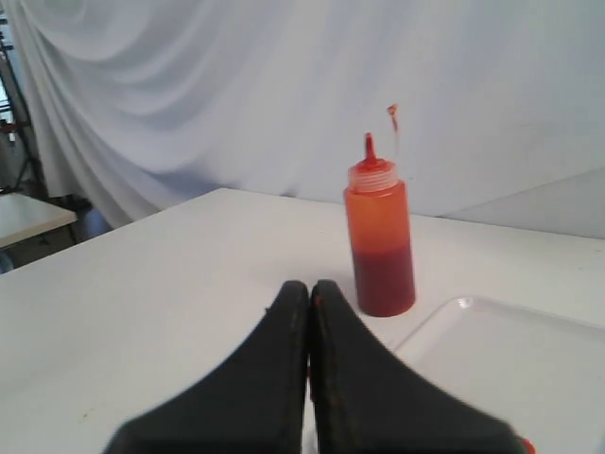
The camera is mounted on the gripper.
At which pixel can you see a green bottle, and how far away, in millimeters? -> I can't spot any green bottle.
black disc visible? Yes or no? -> no
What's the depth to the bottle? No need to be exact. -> roughly 494mm
